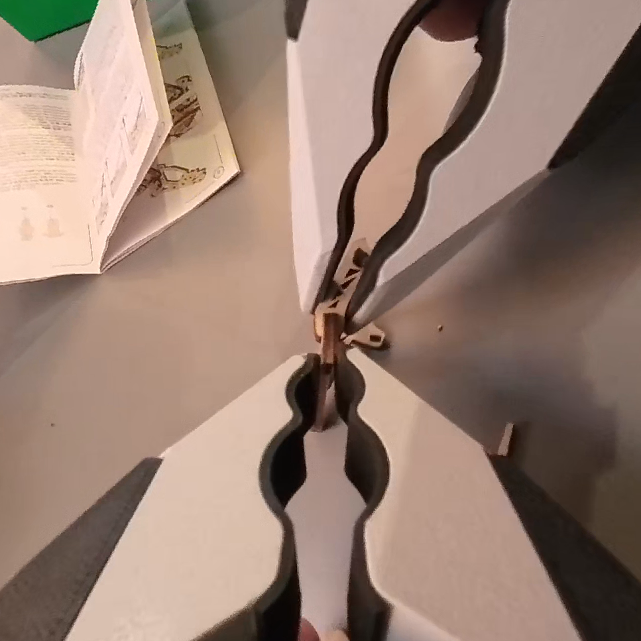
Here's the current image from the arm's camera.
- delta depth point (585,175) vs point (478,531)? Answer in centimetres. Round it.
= 10
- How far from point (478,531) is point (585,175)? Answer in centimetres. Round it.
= 14
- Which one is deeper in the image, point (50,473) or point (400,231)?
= point (50,473)
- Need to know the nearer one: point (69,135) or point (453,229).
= point (453,229)
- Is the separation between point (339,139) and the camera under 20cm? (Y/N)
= Y
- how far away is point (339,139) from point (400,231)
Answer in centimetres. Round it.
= 3
